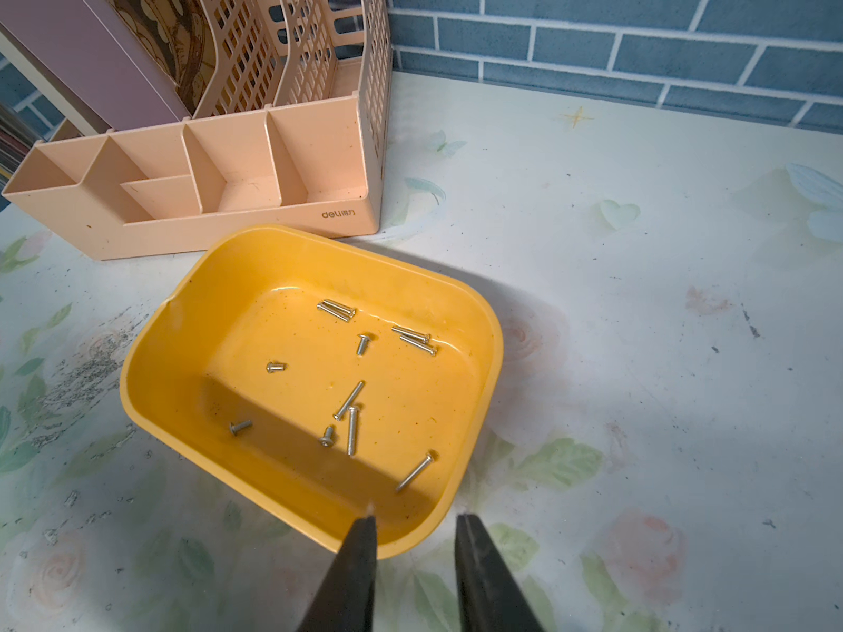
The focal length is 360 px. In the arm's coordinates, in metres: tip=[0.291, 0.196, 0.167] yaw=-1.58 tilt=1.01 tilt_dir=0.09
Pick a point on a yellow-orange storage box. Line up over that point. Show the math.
Yellow-orange storage box: pixel (489, 349)
Spot straight below the gripper: (437, 541)
Gap right in the picture ≈ 0.037 m
Gap up in the picture ≈ 0.101 m
Picture right, in the arm's axes = (cos(yaw), sin(yaw)) = (cos(-1.58), sin(-1.58)) = (-0.009, -1.000)
Picture up, in the arm's axes = (-sin(yaw), cos(yaw)) = (1.000, -0.009)
Move = gap right · picture right + gap up · picture up = 0.037 · (-0.009, -1.000) + 0.101 · (1.000, -0.009) = (0.101, -0.038) m
Goal = tip + move = (0.291, 0.196) + (0.101, -0.038) = (0.392, 0.158) m
Distance to move = √(0.101² + (-0.038)²) = 0.108 m
Already lined up (within 0.02 m)? 0.108 ≥ 0.02, so no
